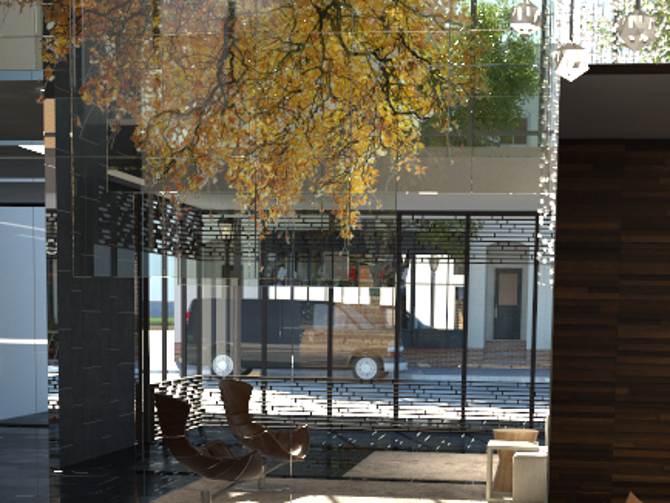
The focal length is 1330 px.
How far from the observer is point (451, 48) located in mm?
6323

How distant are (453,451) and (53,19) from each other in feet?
9.74

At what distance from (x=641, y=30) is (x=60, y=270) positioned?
6.35m

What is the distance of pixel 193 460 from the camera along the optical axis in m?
7.37

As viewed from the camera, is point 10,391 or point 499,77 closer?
point 499,77

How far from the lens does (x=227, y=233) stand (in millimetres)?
6456

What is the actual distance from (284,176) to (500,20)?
1.21 meters

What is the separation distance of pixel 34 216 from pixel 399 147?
11.6 meters

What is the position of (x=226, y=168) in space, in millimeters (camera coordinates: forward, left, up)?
(6473, 514, 375)

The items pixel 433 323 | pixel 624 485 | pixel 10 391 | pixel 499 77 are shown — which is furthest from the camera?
pixel 10 391

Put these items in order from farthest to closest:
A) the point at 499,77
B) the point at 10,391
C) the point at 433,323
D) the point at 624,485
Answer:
the point at 10,391
the point at 624,485
the point at 433,323
the point at 499,77

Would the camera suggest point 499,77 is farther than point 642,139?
No

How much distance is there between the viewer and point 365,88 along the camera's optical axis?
6382 millimetres

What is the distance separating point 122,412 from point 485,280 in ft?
7.06

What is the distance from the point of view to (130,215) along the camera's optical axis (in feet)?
21.4

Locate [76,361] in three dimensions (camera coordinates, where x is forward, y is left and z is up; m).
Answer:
(7.51, 1.45, -0.62)

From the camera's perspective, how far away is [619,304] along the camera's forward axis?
9911 mm

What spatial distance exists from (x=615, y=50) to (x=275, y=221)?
2.06 m

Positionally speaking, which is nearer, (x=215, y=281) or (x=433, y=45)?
(x=433, y=45)

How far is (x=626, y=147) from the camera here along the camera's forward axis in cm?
995

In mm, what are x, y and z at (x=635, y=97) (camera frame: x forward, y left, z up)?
(8165, -1789, 892)

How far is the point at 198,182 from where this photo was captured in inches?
256

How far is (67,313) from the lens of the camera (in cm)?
753
